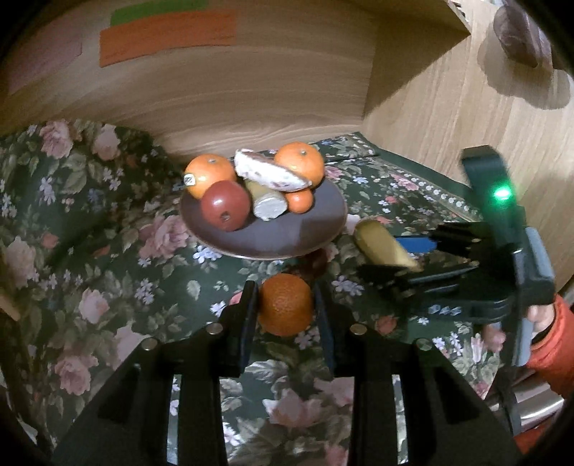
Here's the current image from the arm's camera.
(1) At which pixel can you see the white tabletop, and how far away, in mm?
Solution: There isn't a white tabletop in this view.
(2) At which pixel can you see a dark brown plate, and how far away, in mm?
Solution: x=287, y=240, 223mm
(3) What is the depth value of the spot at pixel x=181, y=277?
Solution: It's 183mm away.
